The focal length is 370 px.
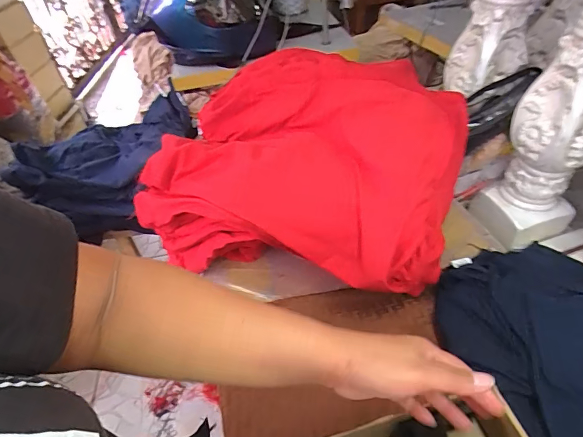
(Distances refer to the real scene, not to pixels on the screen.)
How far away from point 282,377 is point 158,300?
0.111 metres

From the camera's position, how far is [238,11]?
3.095 ft

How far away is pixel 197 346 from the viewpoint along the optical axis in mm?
275

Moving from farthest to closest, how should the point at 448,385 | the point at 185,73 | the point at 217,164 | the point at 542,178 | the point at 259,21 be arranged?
the point at 185,73 > the point at 259,21 > the point at 542,178 > the point at 217,164 > the point at 448,385

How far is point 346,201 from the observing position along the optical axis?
510 millimetres

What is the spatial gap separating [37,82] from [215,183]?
2.280 meters

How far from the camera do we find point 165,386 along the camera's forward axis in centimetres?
115.7

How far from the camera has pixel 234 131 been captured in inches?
25.69

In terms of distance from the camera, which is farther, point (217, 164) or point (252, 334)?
point (217, 164)

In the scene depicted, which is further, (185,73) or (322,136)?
(185,73)

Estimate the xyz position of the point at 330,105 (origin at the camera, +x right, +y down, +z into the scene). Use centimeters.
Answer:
(6.3, -18.1, 58.6)

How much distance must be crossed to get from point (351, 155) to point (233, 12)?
2.080 ft

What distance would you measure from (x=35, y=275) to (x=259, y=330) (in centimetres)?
15.0

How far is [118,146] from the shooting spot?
111.0 centimetres

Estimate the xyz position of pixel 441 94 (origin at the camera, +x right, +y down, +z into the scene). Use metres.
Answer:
(0.254, -0.209, 0.617)

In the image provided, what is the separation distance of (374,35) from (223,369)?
1.616m

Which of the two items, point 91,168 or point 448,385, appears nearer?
point 448,385

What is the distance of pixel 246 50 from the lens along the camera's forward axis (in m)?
0.956

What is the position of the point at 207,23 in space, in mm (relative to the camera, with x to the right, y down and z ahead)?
(-224, -525, 980)

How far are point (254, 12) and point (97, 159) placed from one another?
1.950 ft

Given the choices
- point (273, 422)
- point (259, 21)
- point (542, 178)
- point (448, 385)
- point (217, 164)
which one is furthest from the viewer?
point (259, 21)

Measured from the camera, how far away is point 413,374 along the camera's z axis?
26.1 centimetres

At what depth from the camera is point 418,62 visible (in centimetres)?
157.0
